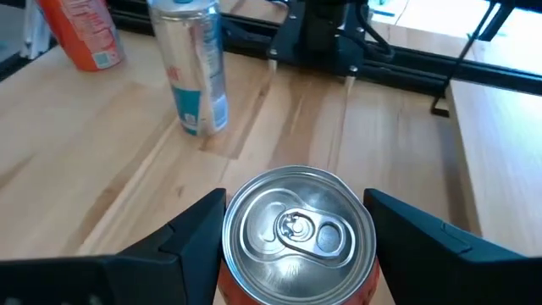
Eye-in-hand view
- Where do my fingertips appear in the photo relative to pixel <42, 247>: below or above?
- Above.
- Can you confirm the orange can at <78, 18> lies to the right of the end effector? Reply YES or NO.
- NO.
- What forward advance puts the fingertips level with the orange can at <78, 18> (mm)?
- 233 mm.
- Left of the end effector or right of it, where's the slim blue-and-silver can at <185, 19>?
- Left.
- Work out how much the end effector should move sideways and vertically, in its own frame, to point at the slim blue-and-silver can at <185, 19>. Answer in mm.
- Left by 78 mm and up by 77 mm.
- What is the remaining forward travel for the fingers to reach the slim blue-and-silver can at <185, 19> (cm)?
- 12.6 cm.
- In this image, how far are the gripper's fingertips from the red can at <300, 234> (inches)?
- 0.8 in.
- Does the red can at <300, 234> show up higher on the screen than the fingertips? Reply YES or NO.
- NO.
